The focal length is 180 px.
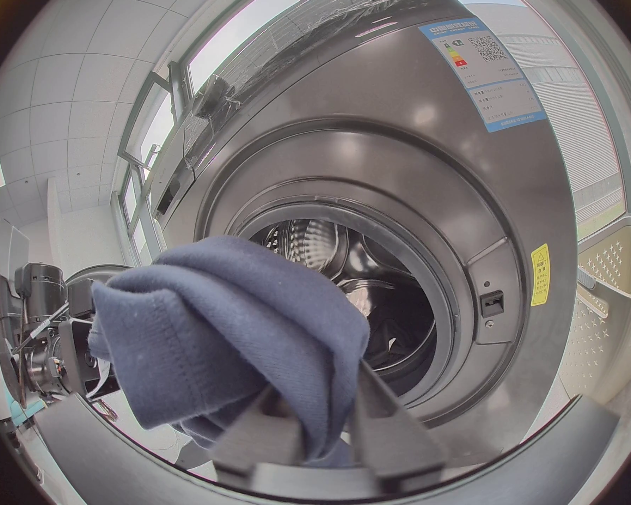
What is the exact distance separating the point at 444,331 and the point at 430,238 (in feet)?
0.303

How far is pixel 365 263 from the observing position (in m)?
0.451

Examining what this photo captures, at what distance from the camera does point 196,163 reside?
219 mm

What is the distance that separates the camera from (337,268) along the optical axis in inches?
19.34

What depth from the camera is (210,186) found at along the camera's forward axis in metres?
0.224

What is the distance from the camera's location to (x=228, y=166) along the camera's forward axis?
0.655ft

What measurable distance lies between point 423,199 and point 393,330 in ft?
0.914

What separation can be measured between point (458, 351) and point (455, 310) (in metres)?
0.052

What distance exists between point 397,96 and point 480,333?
22.3 cm

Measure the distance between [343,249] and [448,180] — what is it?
0.361 metres

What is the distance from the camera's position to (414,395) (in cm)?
17.5

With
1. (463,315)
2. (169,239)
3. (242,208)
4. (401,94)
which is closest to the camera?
(401,94)

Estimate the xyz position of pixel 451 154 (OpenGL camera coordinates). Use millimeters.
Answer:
(99, 73, -104)

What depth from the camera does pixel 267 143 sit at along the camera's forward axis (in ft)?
0.553

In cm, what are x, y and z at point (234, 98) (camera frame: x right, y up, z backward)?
(-9.5, 17.6, -16.2)

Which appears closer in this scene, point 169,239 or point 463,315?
point 463,315

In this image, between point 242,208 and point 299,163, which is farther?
point 242,208

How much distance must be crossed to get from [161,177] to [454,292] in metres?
0.486

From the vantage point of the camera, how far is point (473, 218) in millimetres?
112

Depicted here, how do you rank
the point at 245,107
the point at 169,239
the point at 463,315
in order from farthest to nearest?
1. the point at 169,239
2. the point at 245,107
3. the point at 463,315

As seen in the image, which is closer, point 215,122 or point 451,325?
point 451,325

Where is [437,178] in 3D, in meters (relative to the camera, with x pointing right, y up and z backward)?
(0.092, 0.057, -0.117)

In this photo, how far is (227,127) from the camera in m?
0.179
